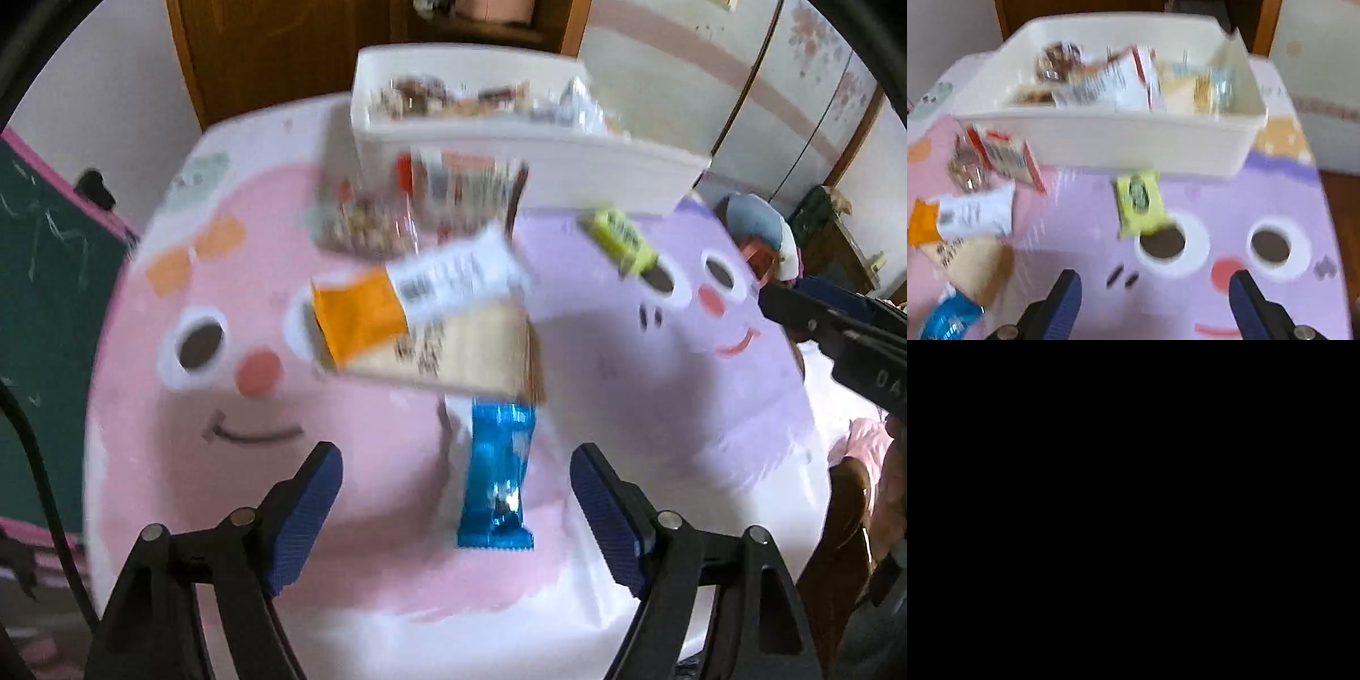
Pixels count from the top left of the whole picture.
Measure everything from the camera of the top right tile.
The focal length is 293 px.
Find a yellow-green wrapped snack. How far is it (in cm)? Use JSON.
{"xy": [1139, 201], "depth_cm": 26.3}
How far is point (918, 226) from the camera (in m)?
0.219
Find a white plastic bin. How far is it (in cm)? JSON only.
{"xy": [1106, 144], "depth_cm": 26.2}
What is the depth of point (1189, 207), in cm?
28.1
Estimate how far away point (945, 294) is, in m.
0.214
